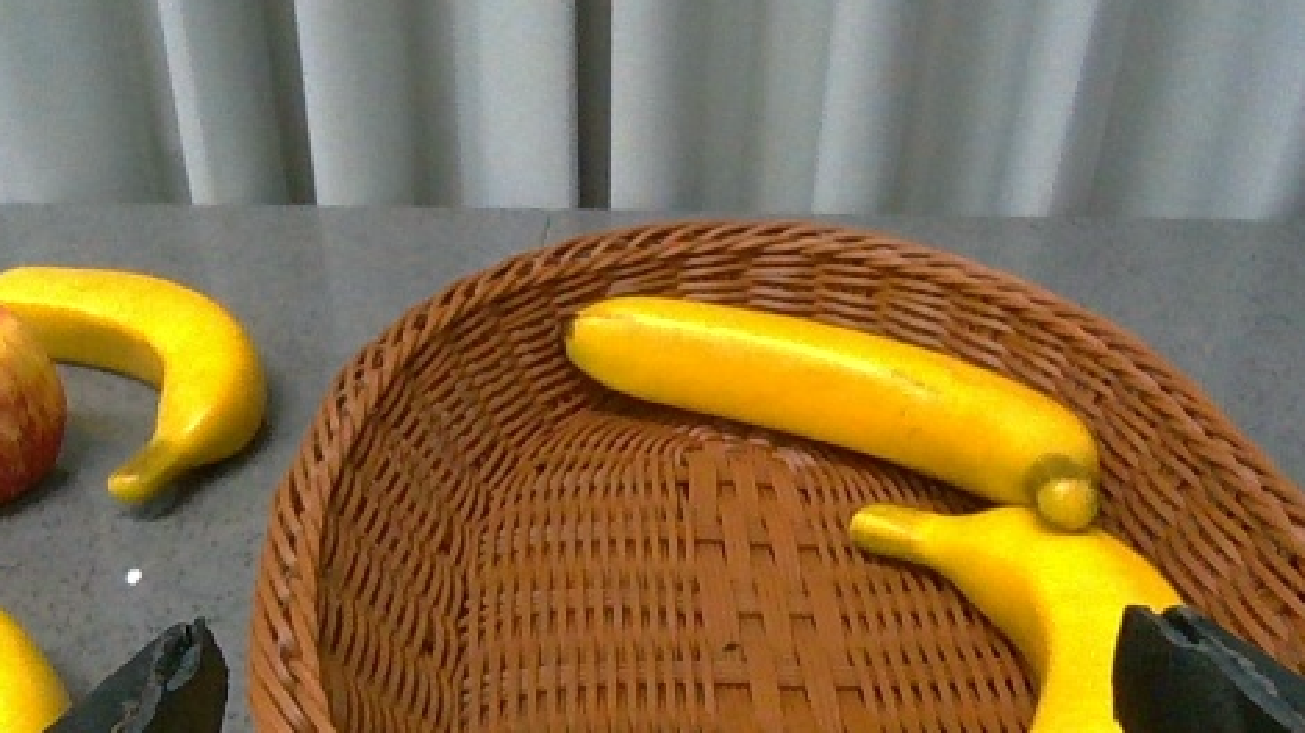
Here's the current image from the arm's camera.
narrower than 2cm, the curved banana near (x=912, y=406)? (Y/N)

N.

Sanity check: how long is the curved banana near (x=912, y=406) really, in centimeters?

17.7

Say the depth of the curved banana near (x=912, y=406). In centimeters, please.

35.3

